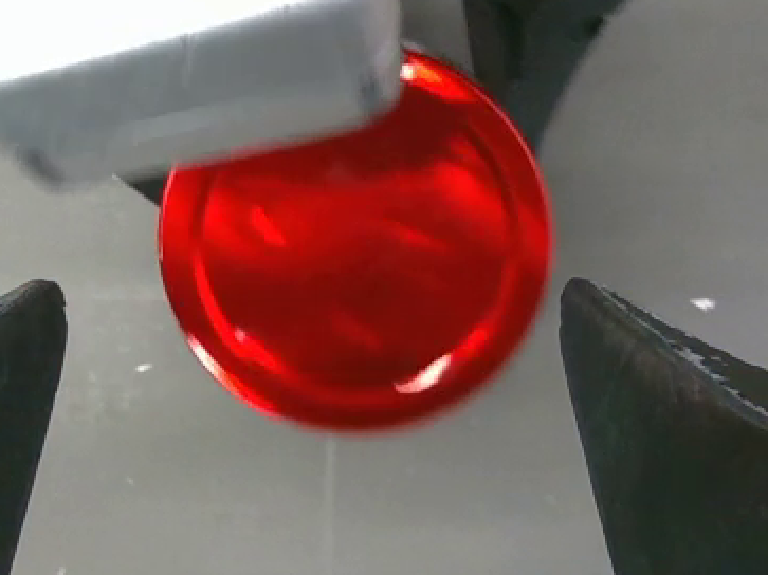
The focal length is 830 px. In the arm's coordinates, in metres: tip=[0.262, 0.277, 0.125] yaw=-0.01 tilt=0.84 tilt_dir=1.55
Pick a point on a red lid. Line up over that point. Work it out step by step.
Red lid: at (354, 277)
Going straight down, the gripper lands at: (311, 307)
Offset right in the image ≈ 0.008 m
Offset up in the image ≈ 0.007 m
Image right, in the arm's axes = (cos(yaw), sin(yaw)) = (cos(-0.01), sin(-0.01)) = (1.000, -0.010)
Image up, in the arm's axes = (-sin(yaw), cos(yaw)) = (0.010, 1.000)
Move = offset right × image right + offset up × image up = 0.008 × (1.000, -0.010) + 0.007 × (0.010, 1.000) = (0.008, 0.007) m
New position = tip + move = (0.262, 0.277) + (0.008, 0.007) = (0.270, 0.284) m
Distance to move = √(0.008² + 0.007²) = 0.011 m
Lined up before moving (within 0.02 m)? 0.011 < 0.02, so yes
